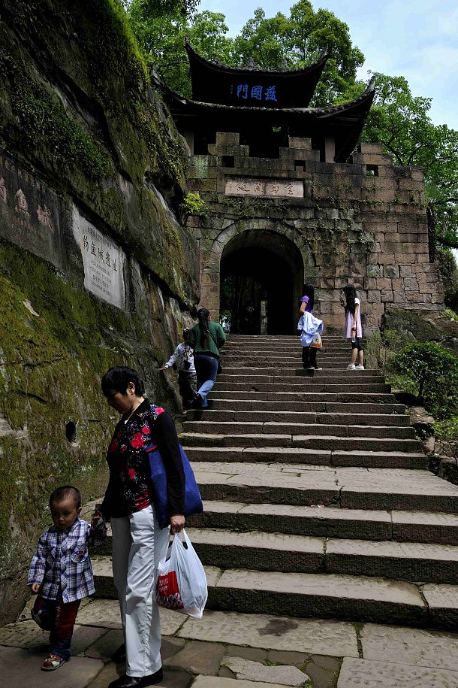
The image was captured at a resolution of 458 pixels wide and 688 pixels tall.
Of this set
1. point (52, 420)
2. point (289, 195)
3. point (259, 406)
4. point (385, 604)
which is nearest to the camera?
point (385, 604)

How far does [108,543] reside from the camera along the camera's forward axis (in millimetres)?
3712

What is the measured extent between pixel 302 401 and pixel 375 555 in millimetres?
3804

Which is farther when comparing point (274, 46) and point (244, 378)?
point (274, 46)

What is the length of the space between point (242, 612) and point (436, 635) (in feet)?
3.56

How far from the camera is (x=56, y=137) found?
185 inches

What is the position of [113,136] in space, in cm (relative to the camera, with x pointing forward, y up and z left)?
(615, 248, 138)

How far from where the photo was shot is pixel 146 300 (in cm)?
673

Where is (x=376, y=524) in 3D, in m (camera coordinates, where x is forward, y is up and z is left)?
(3.77, -1.28, -1.05)

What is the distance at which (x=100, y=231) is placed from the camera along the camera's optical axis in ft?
18.2

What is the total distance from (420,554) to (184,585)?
1.82 meters

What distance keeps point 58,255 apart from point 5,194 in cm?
79

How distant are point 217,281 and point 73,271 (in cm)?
760

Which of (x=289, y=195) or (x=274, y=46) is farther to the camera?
(x=274, y=46)

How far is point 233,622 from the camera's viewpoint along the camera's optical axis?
3026 mm

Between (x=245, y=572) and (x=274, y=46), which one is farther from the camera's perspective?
(x=274, y=46)

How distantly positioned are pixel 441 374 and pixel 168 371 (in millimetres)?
4036

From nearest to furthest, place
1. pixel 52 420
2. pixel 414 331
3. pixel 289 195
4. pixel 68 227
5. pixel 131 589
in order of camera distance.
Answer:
pixel 131 589
pixel 52 420
pixel 68 227
pixel 414 331
pixel 289 195

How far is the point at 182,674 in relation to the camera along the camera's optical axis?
8.07ft

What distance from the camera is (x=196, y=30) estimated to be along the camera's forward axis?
19.9 m

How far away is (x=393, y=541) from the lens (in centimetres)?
372

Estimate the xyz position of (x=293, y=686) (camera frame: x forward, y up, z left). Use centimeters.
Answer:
(235, -150, -28)

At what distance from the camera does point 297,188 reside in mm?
12933
